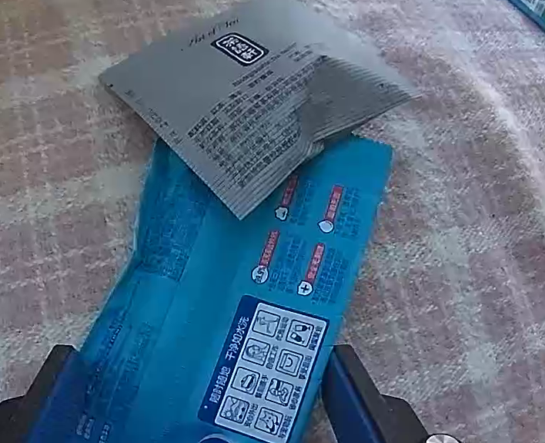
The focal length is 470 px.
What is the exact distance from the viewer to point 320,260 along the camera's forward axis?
120 millimetres

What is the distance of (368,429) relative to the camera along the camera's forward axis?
8.5 cm

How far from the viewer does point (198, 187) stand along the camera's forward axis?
0.123 meters

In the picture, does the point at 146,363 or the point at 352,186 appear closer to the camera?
the point at 146,363

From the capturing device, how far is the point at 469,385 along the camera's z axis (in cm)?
12.8

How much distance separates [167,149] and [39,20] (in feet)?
0.223

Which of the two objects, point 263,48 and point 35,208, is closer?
point 35,208

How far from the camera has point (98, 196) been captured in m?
0.122

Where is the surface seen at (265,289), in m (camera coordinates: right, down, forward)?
(-0.002, 0.017, 0.116)

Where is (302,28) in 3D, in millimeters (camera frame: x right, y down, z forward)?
(11, -63, 148)

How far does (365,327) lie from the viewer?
0.127 m

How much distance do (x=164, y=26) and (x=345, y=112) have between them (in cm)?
6.4

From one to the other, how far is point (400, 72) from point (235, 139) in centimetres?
6.8

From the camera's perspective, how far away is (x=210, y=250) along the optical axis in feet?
0.385

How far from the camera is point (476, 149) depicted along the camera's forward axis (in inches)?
6.00

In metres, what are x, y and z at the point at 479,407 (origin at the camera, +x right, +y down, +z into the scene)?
(0.065, 0.055, 0.127)

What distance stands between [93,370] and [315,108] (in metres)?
0.094

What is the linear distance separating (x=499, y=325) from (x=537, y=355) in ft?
0.067

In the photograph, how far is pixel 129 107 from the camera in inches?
5.02

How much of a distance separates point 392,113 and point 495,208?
0.047 m
